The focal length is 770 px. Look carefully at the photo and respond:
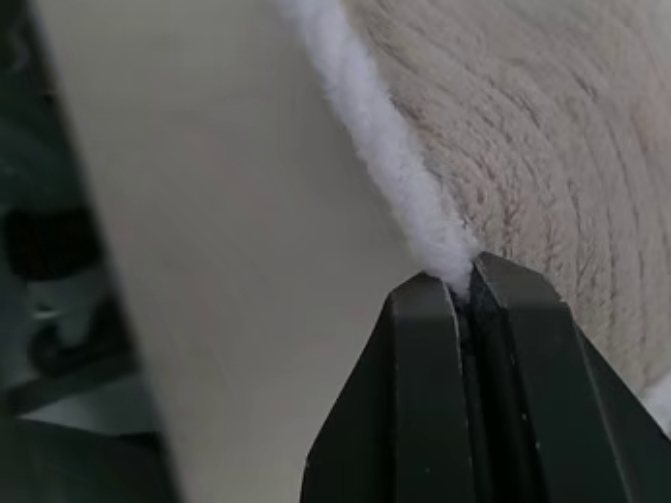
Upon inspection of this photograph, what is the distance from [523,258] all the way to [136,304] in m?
0.106

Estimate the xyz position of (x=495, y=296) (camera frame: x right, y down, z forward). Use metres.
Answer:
(0.017, 0.005, 0.077)

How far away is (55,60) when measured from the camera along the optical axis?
0.670 ft

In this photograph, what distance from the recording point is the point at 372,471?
0.208ft

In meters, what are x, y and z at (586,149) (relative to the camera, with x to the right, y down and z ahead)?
(0.039, -0.016, 0.117)

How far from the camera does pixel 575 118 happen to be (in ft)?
0.388

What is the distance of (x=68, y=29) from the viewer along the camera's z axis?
0.677ft

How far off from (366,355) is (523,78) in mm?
63

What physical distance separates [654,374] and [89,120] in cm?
14.9

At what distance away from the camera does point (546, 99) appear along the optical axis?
118mm

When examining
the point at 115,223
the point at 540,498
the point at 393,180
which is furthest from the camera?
the point at 115,223

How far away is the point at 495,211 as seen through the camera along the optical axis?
0.108 meters

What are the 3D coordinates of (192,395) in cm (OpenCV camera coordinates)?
(-3.2, 3.2, 17.4)

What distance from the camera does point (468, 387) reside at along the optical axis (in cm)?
7.6

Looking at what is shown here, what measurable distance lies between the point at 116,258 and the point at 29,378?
754 mm

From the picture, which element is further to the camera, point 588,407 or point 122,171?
point 122,171

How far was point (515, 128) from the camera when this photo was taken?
11.4 centimetres

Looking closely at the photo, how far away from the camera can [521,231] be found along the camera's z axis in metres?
0.108

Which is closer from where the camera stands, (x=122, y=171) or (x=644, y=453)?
(x=644, y=453)

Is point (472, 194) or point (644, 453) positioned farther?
point (472, 194)

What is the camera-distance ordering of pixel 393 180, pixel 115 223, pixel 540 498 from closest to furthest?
pixel 540 498 → pixel 393 180 → pixel 115 223

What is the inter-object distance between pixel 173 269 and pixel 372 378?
0.119 m

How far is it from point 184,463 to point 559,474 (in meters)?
0.125
